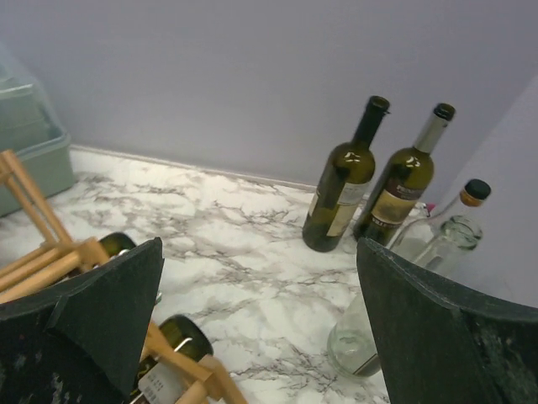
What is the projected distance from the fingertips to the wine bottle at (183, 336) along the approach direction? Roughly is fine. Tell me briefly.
Estimated 4 cm.

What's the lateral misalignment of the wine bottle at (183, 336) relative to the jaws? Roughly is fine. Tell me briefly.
Probably 9 cm to the left.

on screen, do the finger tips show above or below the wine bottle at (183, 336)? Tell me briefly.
In the frame, the finger tips are above the wine bottle at (183, 336).

